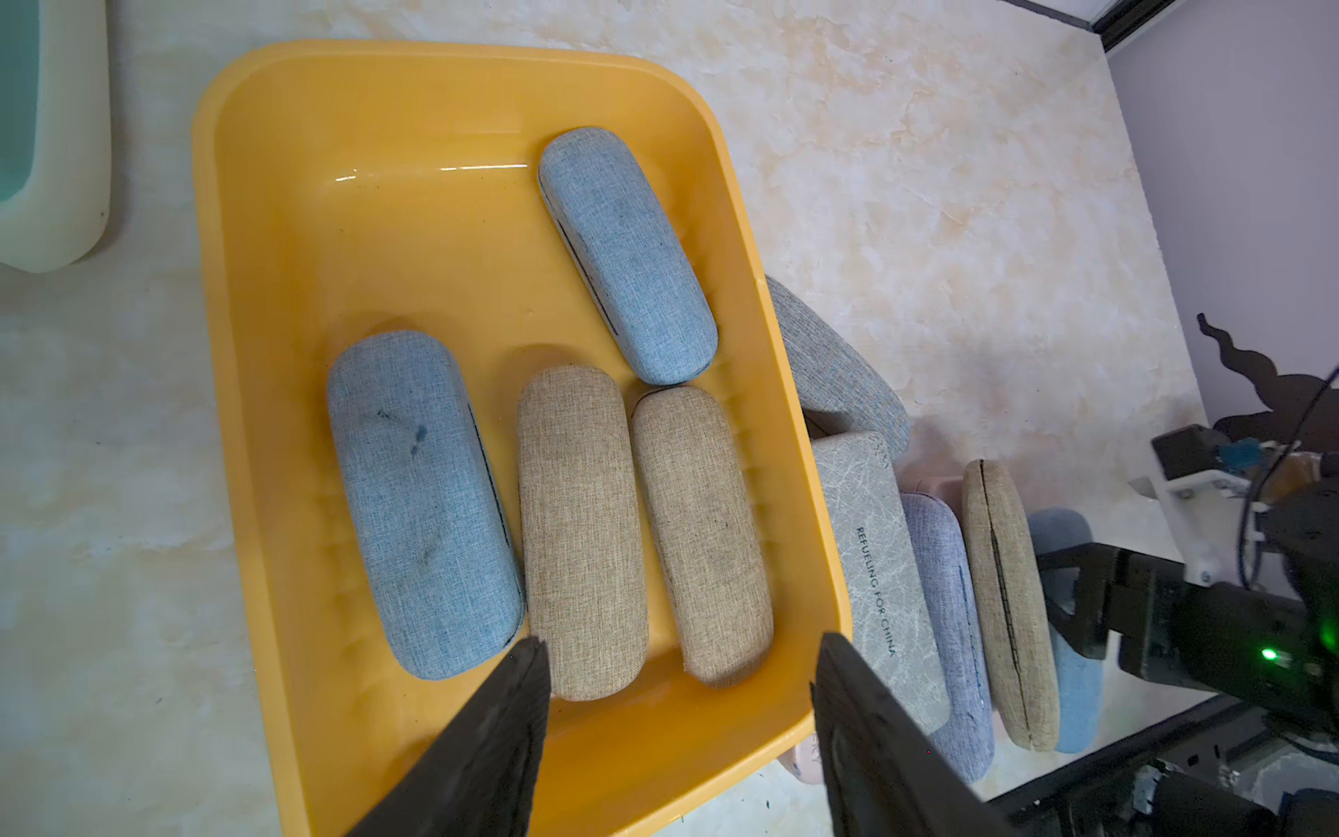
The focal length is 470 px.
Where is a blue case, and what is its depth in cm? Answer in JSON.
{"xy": [621, 239], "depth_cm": 27.2}
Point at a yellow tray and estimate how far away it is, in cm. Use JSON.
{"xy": [374, 219], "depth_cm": 26.8}
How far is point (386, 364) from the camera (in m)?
0.23
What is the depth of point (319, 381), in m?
0.24
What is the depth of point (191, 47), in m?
0.26
